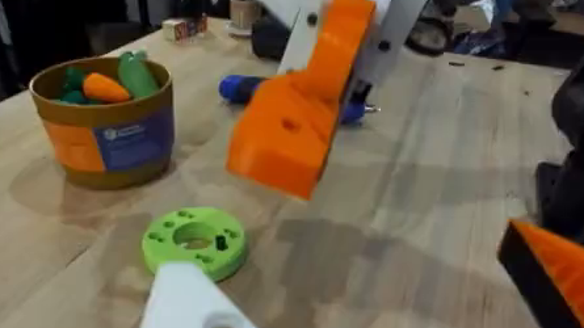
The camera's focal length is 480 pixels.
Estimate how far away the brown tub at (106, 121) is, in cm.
45.8
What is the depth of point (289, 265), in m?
0.42
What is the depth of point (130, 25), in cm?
238.2
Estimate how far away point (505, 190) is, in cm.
52.8
